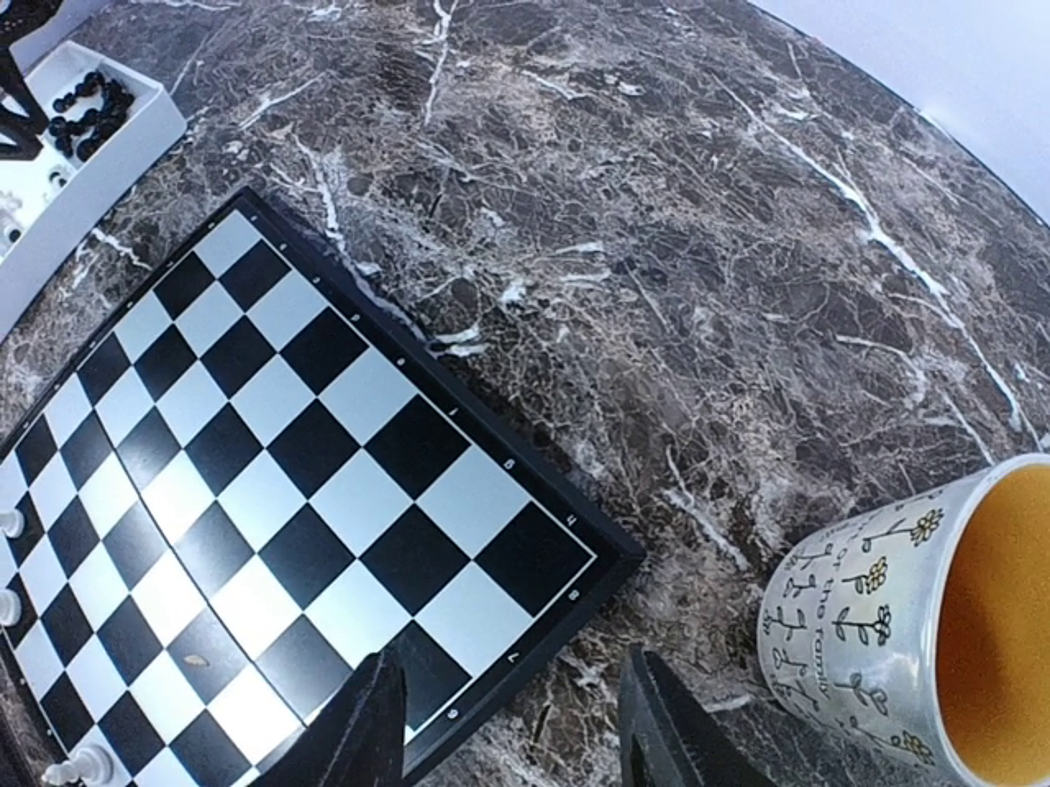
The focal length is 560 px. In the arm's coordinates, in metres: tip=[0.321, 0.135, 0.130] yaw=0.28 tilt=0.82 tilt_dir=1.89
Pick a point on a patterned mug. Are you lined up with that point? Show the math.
Patterned mug: pixel (906, 615)
Spot straight below the gripper: (525, 643)
Error right in the picture ≈ 0.089 m
Error up in the picture ≈ 0.003 m
Picture right, in the arm's axes = (cos(yaw), sin(yaw)) = (cos(0.28), sin(0.28)) = (0.961, 0.276)
Picture up, in the arm's axes = (-sin(yaw), cos(yaw)) = (-0.276, 0.961)
Move = error right × picture right + error up × picture up = 0.089 × (0.961, 0.276) + 0.003 × (-0.276, 0.961) = (0.085, 0.027) m
Target = tip + move = (0.321, 0.135) + (0.085, 0.027) = (0.406, 0.162) m
Distance to move = √(0.085² + 0.027²) = 0.089 m
Lined up (within 0.02 m)? 0.089 ≥ 0.02, so no
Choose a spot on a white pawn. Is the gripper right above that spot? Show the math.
White pawn: pixel (89, 766)
Spot straight below the gripper: (525, 643)
Error right in the picture ≈ -0.197 m
Error up in the picture ≈ -0.082 m
Picture right, in the arm's axes = (cos(yaw), sin(yaw)) = (cos(0.28), sin(0.28)) = (0.961, 0.276)
Picture up, in the arm's axes = (-sin(yaw), cos(yaw)) = (-0.276, 0.961)
Move = error right × picture right + error up × picture up = -0.197 × (0.961, 0.276) + (-0.082) × (-0.276, 0.961) = (-0.167, -0.133) m
Target = tip + move = (0.321, 0.135) + (-0.167, -0.133) = (0.154, 0.002) m
Distance to move = √((-0.167)² + (-0.133)²) = 0.213 m
Lined up (within 0.02 m)? 0.213 ≥ 0.02, so no
